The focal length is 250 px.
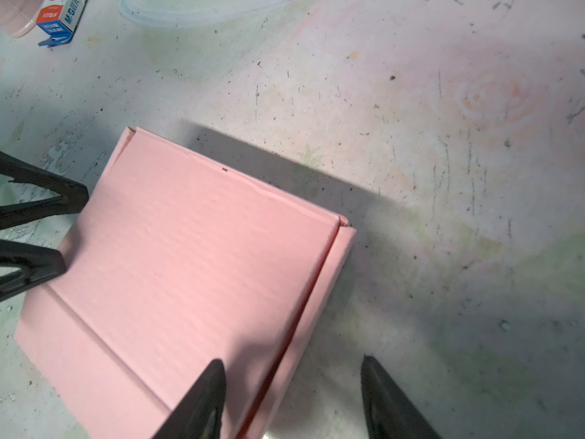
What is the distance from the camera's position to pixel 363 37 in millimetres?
179

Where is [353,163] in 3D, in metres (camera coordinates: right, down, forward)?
(0.039, -0.033, 0.158)

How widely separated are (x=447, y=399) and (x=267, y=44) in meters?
0.247

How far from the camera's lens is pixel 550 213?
0.123m

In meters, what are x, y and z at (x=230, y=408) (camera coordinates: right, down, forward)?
(-0.025, 0.070, 0.095)

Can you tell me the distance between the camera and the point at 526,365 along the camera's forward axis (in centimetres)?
11.1

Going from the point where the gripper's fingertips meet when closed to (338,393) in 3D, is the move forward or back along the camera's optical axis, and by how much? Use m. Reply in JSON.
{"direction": "forward", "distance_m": 0.037}

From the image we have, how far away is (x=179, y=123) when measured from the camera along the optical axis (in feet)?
0.695

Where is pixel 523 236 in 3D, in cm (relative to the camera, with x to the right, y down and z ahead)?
(11.4, 0.8, 12.4)

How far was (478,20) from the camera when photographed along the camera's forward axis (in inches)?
6.21

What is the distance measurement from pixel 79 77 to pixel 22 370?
27.2 centimetres

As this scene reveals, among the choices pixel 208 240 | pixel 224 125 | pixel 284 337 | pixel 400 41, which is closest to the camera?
pixel 284 337

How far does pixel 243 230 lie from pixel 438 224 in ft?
0.342

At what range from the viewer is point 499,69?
14.7cm

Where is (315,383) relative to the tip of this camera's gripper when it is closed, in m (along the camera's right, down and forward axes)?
(0.015, 0.031, 0.041)

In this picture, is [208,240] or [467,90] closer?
[208,240]

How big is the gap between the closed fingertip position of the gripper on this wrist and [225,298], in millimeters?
39

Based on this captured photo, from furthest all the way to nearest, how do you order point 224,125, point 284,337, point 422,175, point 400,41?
1. point 224,125
2. point 400,41
3. point 422,175
4. point 284,337

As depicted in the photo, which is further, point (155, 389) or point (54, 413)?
point (54, 413)

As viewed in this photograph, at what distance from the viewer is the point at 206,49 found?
22.3 centimetres

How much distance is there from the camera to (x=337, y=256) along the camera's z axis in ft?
0.351

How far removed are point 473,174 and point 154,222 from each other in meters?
0.175

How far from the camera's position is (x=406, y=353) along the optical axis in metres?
0.125

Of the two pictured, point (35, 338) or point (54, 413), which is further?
point (54, 413)

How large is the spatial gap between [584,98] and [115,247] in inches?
10.13

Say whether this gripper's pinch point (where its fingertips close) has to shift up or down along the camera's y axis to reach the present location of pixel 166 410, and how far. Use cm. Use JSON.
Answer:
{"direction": "down", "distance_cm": 2.1}

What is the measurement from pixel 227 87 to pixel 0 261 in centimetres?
17.2
